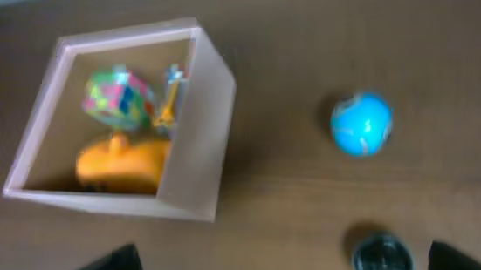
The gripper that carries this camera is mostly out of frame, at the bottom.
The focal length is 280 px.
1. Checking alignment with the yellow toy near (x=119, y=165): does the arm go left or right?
left
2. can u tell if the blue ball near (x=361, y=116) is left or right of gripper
right
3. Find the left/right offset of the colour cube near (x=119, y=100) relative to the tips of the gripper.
left 19.6 cm
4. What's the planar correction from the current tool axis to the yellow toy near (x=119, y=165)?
left 17.2 cm; down 6.5 cm
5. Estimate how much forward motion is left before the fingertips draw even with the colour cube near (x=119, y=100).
27.0 cm
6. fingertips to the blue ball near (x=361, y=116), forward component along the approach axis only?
17.8 cm
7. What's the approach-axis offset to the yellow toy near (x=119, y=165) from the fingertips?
20.0 cm
